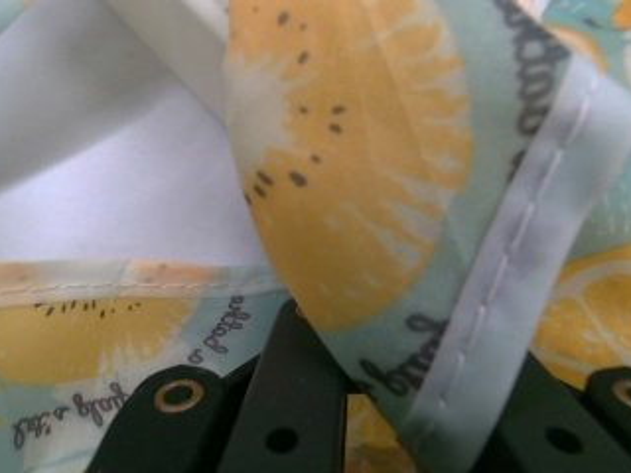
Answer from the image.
Less than 0.1 meters from the camera: is that where pixel (198, 401) is? True or false? True
Camera-to-pixel (251, 408) range? I'd say 0.059 meters.
Give me the range from the camera to pixel (178, 395). Around 0.065 meters.
Let me know the depth of pixel (202, 383). About 0.066 meters from the camera.
How far is pixel (312, 418) from where the picture was taken? Approximately 0.058 meters.
Pixel (251, 408) to pixel (541, 393), how far? Somewhere around 0.041 meters.
I need to know if pixel (164, 387) is closer than 0.03 meters to the camera. True or false? False
how far between pixel (202, 383) and pixel (164, 387) About 0.006 meters, straight-line.
